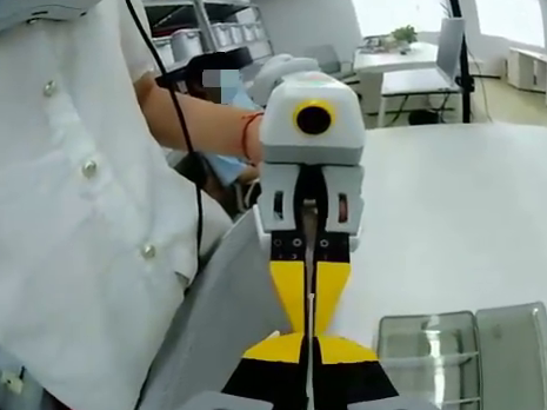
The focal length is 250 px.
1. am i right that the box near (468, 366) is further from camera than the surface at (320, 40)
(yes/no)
no
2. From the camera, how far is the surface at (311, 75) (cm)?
16.4 centimeters
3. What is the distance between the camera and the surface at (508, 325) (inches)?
6.5 inches
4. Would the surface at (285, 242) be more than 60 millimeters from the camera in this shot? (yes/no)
yes
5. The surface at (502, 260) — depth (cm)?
25.1 centimeters
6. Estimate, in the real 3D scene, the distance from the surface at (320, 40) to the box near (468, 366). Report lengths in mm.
4342 millimeters
